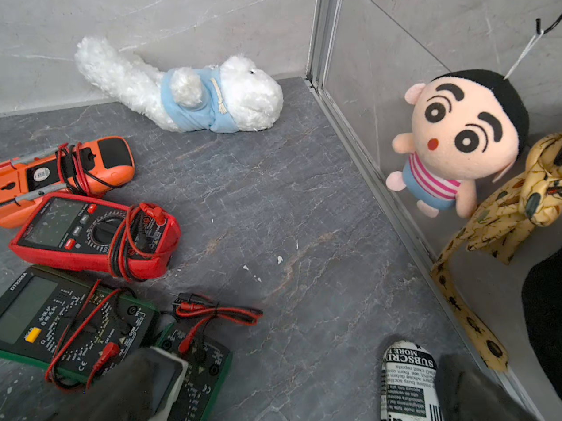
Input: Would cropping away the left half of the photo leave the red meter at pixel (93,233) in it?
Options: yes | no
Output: no
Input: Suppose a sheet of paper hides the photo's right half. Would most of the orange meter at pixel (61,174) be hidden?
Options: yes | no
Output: no
